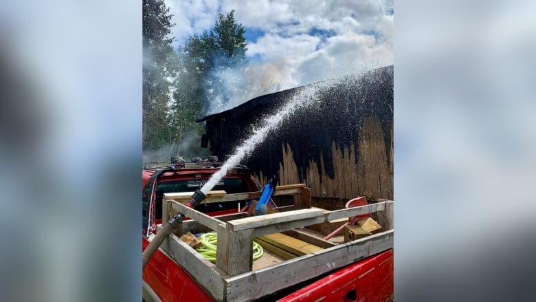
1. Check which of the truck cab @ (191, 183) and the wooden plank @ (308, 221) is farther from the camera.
the truck cab
